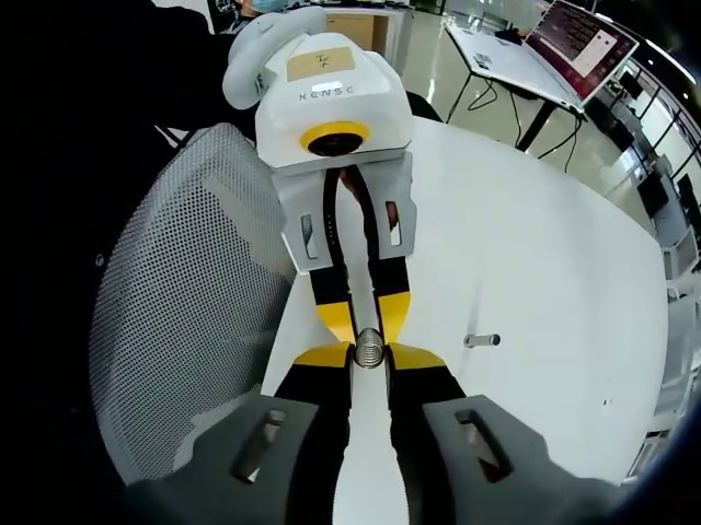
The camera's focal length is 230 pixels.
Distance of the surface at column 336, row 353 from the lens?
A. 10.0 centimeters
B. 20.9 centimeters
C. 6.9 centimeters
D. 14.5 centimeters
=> A.
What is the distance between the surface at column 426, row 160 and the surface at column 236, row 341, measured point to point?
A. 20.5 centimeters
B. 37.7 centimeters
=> B.
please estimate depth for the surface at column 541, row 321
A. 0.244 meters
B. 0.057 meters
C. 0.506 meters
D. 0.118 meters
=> A.
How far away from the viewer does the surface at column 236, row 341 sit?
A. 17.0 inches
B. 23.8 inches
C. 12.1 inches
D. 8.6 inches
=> D.
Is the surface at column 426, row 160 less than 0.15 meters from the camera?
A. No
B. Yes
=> A.
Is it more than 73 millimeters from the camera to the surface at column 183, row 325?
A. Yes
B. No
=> A.
